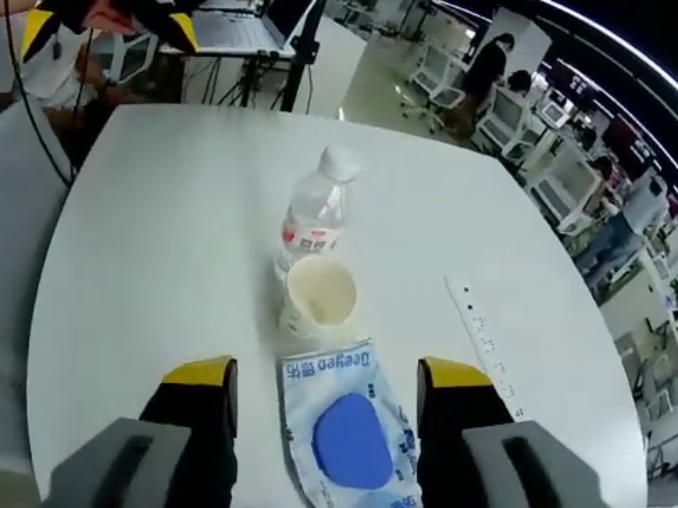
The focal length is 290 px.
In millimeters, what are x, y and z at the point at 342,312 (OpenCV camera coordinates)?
(3, 53, 262)

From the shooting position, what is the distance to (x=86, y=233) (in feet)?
0.888

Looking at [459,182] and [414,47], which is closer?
[459,182]

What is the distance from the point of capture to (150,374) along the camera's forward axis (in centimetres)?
22.5

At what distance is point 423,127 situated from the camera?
302.0 centimetres

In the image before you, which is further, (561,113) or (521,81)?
(561,113)

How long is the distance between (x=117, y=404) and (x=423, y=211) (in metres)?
0.558

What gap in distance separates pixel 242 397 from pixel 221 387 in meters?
0.201

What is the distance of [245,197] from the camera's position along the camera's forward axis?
406 millimetres

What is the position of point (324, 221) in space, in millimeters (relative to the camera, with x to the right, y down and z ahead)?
(-13, -29, 261)

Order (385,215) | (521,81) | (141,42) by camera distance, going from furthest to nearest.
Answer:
(521,81), (141,42), (385,215)

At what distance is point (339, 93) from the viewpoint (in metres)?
1.965

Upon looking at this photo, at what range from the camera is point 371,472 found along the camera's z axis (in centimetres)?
23.0

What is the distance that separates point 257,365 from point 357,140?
0.524 meters

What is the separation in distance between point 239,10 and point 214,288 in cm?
129.5

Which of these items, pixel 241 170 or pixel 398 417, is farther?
pixel 241 170

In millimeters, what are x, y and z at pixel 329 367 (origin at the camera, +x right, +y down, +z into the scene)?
(-8, 117, 287)

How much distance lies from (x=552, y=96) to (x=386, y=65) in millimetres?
2777

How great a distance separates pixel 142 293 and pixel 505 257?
0.641m

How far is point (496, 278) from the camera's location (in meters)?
0.502

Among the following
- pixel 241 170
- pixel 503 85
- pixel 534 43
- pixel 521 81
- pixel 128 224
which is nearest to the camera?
pixel 128 224

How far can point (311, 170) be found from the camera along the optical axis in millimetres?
500

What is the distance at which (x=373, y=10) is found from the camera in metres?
4.022
